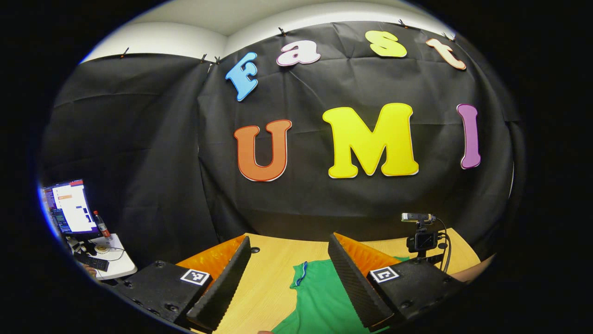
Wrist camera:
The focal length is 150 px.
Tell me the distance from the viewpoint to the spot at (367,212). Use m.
~0.498m.

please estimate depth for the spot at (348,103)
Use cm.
~47.1cm.

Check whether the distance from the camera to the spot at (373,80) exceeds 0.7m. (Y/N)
N.

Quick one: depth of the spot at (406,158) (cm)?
~41.5cm.

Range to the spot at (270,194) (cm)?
~61.9cm.

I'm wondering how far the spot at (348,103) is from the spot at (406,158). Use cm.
~31.1cm.

